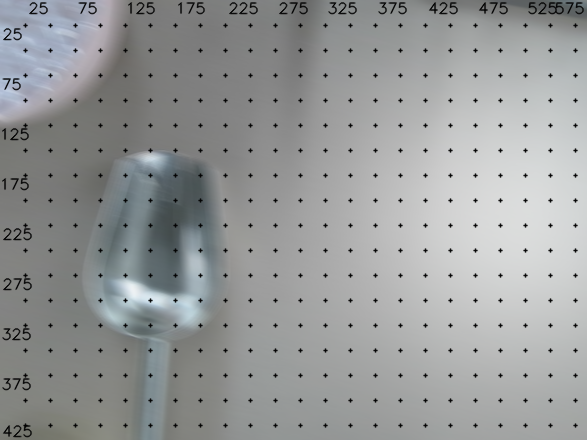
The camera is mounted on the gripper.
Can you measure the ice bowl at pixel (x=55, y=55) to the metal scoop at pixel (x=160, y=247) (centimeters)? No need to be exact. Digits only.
15

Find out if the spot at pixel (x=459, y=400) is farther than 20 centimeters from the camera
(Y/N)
Y.

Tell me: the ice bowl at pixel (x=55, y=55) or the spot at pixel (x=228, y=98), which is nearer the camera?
ice bowl at pixel (x=55, y=55)

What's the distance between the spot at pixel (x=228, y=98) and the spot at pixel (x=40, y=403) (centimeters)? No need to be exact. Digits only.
30

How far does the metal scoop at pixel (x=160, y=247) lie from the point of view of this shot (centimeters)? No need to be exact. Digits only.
33

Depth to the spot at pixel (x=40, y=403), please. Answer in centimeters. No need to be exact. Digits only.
36

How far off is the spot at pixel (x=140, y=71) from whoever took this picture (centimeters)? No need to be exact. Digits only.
35

